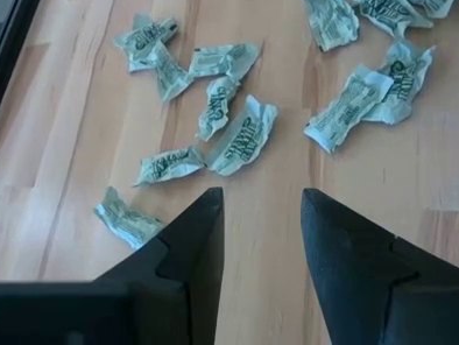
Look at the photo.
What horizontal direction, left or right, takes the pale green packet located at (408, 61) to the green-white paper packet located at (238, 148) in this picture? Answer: left
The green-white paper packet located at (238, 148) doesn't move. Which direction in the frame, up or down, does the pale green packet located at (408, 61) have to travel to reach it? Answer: down
